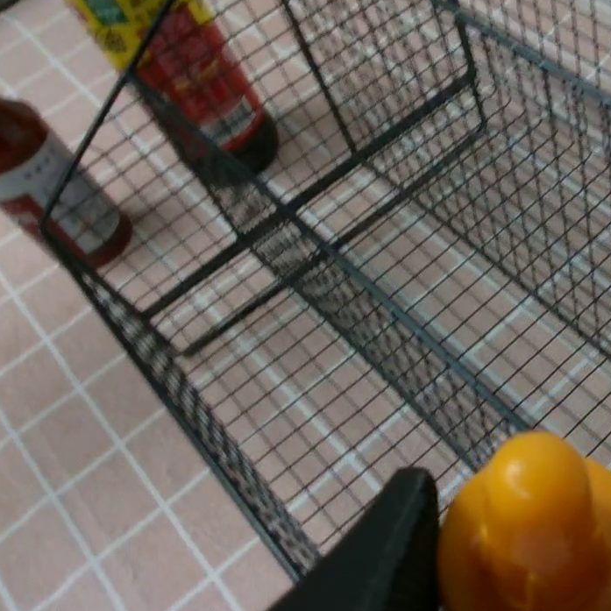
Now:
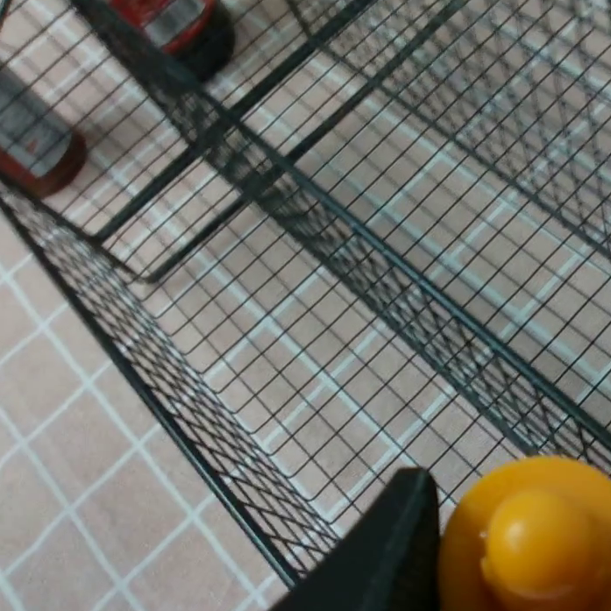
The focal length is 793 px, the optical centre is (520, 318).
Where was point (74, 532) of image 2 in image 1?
[96, 584]
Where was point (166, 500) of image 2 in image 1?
[189, 561]
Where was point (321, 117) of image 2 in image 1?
[358, 221]
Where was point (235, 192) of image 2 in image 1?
[278, 282]
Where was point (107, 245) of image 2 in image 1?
[155, 320]
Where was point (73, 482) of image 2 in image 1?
[98, 535]
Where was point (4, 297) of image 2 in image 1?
[43, 359]
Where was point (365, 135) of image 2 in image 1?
[401, 242]
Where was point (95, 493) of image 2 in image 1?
[119, 550]
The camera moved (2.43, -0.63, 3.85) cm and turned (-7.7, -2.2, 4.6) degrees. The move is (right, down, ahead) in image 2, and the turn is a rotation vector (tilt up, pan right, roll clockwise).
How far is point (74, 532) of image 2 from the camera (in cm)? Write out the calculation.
In image 1: (96, 584)
Lens distortion: small
Without the rotation = (96, 584) rotated by (7.7, 2.2, -4.6) degrees = (166, 496)
Parallax in x = 166 - 74 = 92 px
Pixels from centre = 166 - 520 = -354 px
Depth = (focal length * move right - pixels from centre * move ahead) / parallax = (793 * 2.43 - (-354) * 3.85) / 92 = (1926.99 - (-1362.9)) / 92 = 3289.89 / 92 = 35.8 cm
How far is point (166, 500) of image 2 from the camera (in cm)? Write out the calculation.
In image 1: (189, 561)
Lens distortion: small
Without the rotation = (189, 561) rotated by (7.7, 2.2, -4.6) degrees = (250, 469)
Parallax in x = 250 - 166 = 84 px
Pixels from centre = 250 - 520 = -270 px
Depth = (focal length * move right - pixels from centre * move ahead) / parallax = (793 * 2.43 - (-270) * 3.85) / 84 = (1926.99 - (-1039.5)) / 84 = 2966.49 / 84 = 35.3 cm
